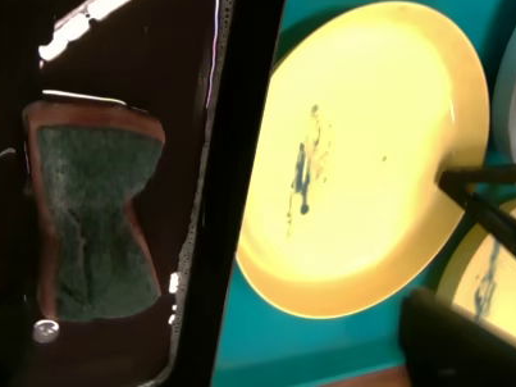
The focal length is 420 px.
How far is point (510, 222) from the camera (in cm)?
25.7
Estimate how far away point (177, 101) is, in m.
0.194
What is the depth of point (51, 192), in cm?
16.6
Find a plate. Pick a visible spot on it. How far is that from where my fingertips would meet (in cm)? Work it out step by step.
Where the fingertips would meet: at (210, 305), depth ≈ 9.5 cm
Plate: at (375, 110), depth ≈ 24.6 cm
Ahead = object depth − fingertip depth = 24.6 − 9.5 = 15.1 cm
Right of the fingertips ≈ 9.7 cm
Down from the fingertips ≈ -6.2 cm
Total distance = √(ahead² + right² + down²) = √(15.1² + 9.7² + (-6.2)²) = 19.0 cm
